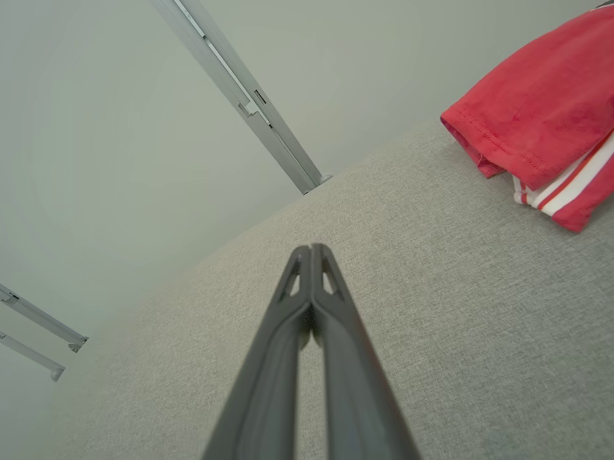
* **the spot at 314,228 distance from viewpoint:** 15.2 inches.
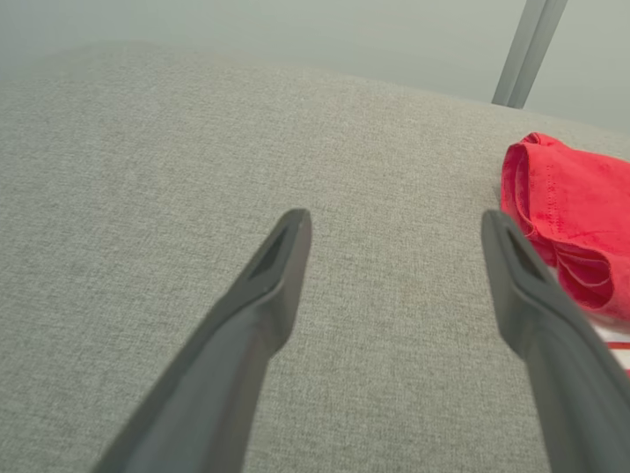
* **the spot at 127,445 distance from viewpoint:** 2.4 inches.
